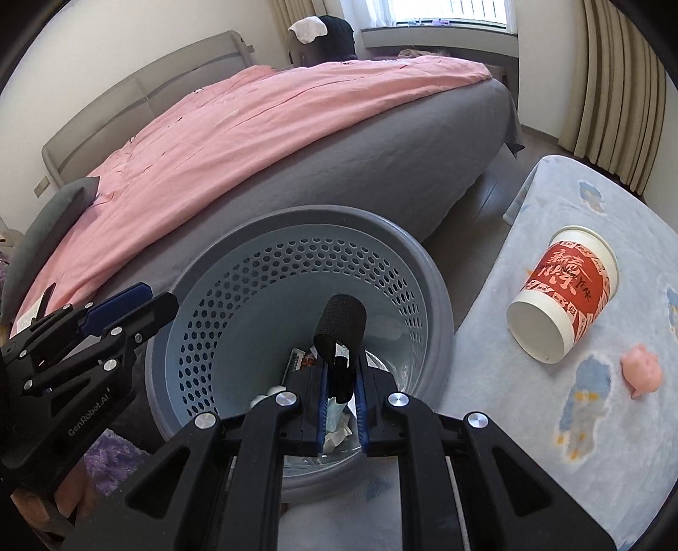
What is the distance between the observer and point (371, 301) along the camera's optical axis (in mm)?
311

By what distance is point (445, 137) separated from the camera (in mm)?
452

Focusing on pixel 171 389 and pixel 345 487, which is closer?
pixel 345 487

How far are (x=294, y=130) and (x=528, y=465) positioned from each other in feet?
1.349

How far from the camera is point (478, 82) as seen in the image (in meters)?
0.558

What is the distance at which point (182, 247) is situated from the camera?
271 mm

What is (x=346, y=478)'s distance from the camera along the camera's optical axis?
0.111 meters

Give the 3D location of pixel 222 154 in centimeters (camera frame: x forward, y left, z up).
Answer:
(30.7, 16.5, 18.3)

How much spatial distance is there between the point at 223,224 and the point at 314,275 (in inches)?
5.13

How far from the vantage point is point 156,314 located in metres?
0.122

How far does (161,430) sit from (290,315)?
0.244 metres

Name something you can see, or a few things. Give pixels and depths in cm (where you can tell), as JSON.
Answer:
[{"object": "bed", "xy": [339, 170], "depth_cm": 33.8}, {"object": "cup", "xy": [562, 297], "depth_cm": 11.0}, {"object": "basket", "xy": [432, 297], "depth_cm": 16.9}, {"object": "pink toy", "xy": [642, 373]}]

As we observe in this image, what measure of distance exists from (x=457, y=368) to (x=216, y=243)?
0.843ft

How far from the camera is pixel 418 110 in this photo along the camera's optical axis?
0.418 m

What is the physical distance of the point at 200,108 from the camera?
3.521ft

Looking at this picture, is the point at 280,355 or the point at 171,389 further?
the point at 280,355

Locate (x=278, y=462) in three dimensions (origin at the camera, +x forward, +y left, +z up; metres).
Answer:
(0.052, 0.015, -0.044)

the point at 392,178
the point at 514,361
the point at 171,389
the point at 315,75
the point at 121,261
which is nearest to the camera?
the point at 514,361
